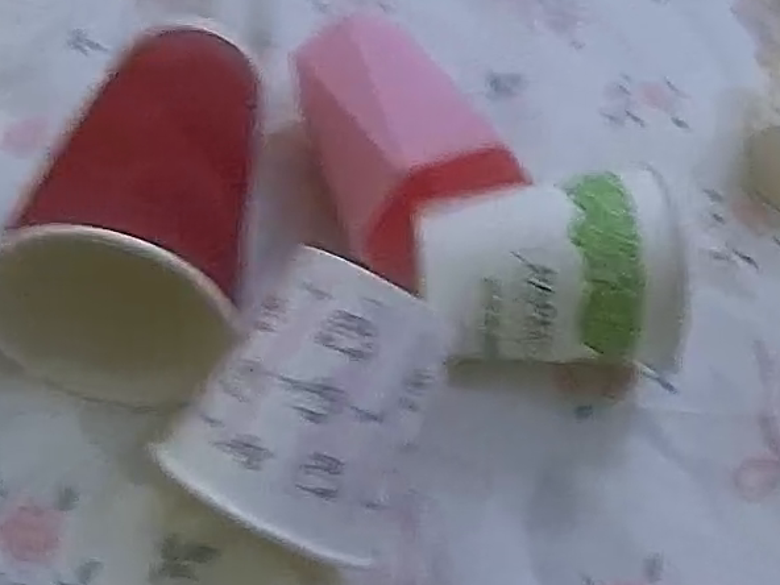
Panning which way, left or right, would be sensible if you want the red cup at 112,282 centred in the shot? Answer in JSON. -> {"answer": "left"}
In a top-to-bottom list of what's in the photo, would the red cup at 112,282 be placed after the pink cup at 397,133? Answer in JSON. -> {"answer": "yes"}
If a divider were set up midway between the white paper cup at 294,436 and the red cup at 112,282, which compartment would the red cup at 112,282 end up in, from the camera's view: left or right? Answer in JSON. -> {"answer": "left"}
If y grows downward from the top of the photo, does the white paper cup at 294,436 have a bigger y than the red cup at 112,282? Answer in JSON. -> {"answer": "yes"}
